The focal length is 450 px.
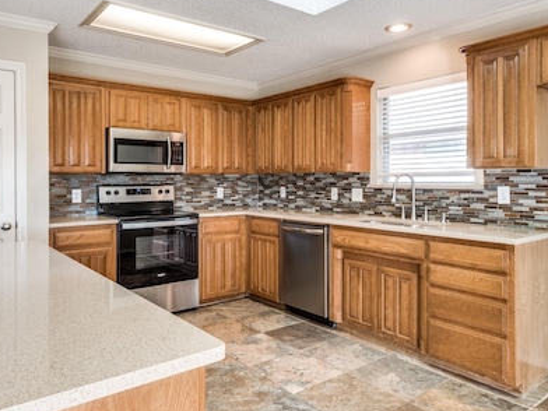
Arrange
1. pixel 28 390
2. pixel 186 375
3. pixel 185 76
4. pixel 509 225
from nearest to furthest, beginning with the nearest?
pixel 28 390 → pixel 186 375 → pixel 509 225 → pixel 185 76

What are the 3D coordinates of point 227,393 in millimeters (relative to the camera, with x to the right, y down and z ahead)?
(-269, 1082, 2624)

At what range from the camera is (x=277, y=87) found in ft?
17.1

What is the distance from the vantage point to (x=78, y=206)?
4.25 meters

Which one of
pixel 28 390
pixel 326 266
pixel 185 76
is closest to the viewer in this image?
pixel 28 390

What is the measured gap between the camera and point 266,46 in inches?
153

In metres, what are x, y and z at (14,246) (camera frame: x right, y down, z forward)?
(-1.32, 0.21, 2.31)

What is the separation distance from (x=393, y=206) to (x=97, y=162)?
8.85ft

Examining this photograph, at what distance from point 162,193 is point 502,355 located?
343cm

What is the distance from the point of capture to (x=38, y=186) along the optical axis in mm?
3340

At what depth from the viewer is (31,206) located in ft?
10.9

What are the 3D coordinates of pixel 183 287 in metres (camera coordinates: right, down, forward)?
(-0.84, 0.76, 4.24)

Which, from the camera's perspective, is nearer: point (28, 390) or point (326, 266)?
point (28, 390)

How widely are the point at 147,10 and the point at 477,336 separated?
300cm

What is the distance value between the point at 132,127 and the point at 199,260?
143 centimetres

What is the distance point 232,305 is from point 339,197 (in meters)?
1.50

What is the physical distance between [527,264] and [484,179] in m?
0.81

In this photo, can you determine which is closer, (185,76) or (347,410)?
(347,410)

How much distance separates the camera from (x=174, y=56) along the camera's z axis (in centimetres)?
420

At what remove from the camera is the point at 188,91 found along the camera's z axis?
4774 millimetres

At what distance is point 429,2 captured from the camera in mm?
2855

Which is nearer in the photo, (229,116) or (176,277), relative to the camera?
(176,277)

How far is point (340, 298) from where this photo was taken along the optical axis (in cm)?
369
